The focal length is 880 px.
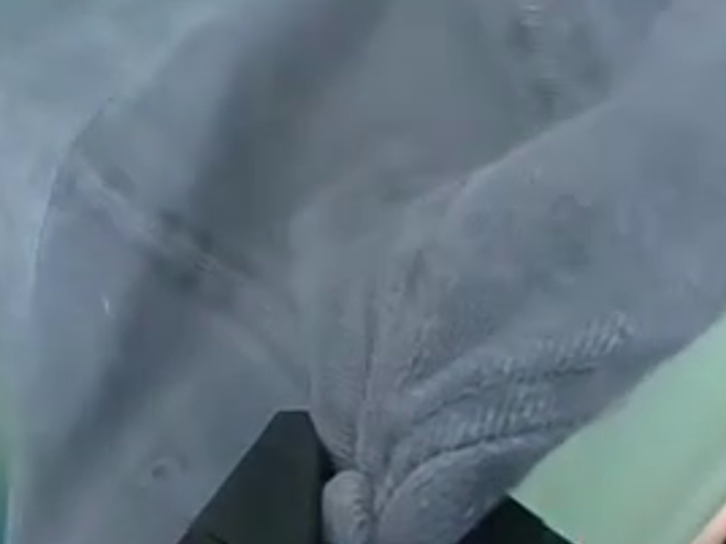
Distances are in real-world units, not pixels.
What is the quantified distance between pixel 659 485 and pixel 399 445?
22.4cm

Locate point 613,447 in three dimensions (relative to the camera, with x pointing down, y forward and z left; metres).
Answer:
(0.054, 0.278, -0.075)

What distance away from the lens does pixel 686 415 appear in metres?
0.280

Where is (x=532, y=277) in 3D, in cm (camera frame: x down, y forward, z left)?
(0.1, 9.4, -1.7)

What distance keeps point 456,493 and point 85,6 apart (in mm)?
187

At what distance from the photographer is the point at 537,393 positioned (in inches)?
3.43

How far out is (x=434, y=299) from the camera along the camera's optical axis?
91mm

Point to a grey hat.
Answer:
[402,201]

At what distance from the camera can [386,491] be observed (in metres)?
0.083

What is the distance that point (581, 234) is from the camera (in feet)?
0.317

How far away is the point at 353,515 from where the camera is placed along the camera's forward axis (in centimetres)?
8.1

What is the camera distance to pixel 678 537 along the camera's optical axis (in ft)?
0.944

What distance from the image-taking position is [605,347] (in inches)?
3.57
